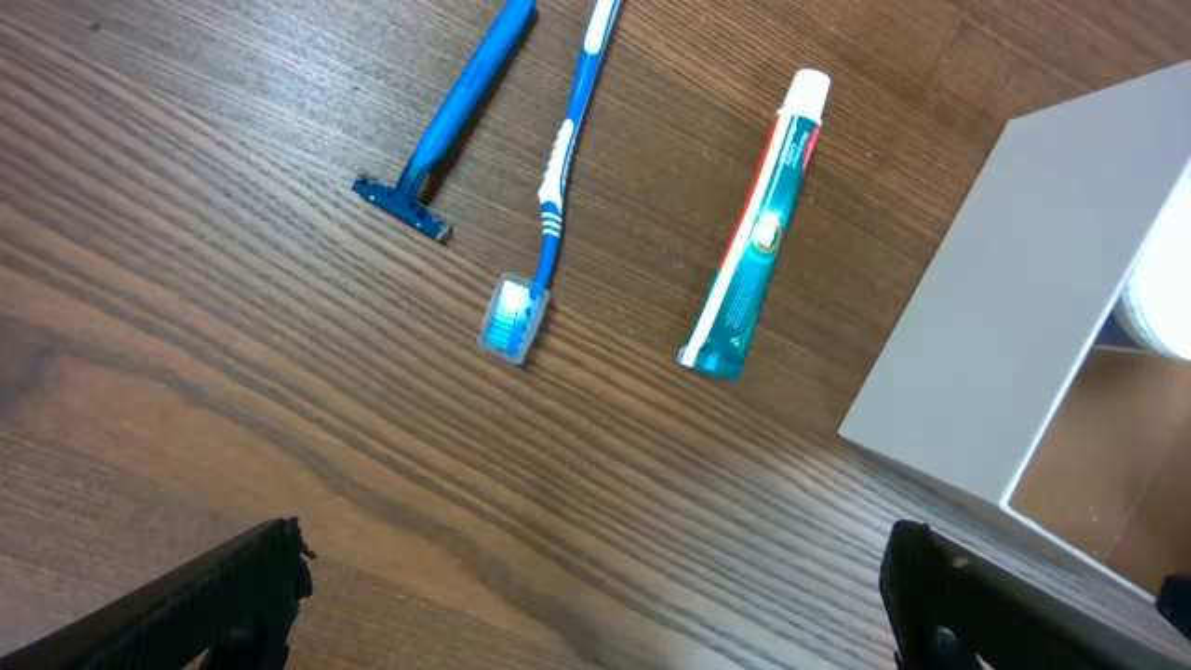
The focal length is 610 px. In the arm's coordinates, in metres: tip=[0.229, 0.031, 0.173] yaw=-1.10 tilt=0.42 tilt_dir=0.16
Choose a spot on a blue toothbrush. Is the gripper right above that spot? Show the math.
Blue toothbrush: at (518, 300)
Where the gripper would land: (538, 385)
Offset right in the image ≈ -0.010 m
Offset up in the image ≈ 0.040 m
Image right, in the arm's axes = (cos(yaw), sin(yaw)) = (cos(-1.10), sin(-1.10)) = (0.454, -0.891)
Image up, in the arm's axes = (-sin(yaw), cos(yaw)) = (0.891, 0.454)
Move = offset right × image right + offset up × image up = -0.010 × (0.454, -0.891) + 0.040 × (0.891, 0.454) = (0.031, 0.027) m
Target = tip + move = (0.229, 0.031) + (0.031, 0.027) = (0.260, 0.058) m
Length of the move = √(0.031² + 0.027²) = 0.041 m
Lined up (within 0.02 m)? 0.041 ≥ 0.02, so no
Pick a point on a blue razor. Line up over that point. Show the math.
Blue razor: at (395, 198)
Where the gripper would land: (538, 385)
Offset right in the image ≈ -0.062 m
Offset up in the image ≈ 0.082 m
Image right, in the arm's axes = (cos(yaw), sin(yaw)) = (cos(-1.10), sin(-1.10)) = (0.454, -0.891)
Image up, in the arm's axes = (-sin(yaw), cos(yaw)) = (0.891, 0.454)
Move = offset right × image right + offset up × image up = -0.062 × (0.454, -0.891) + 0.082 × (0.891, 0.454) = (0.045, 0.092) m
Target = tip + move = (0.229, 0.031) + (0.045, 0.092) = (0.274, 0.123) m
Length of the move = √(0.045² + 0.092²) = 0.102 m
Lined up already (within 0.02 m)? 0.102 ≥ 0.02, so no
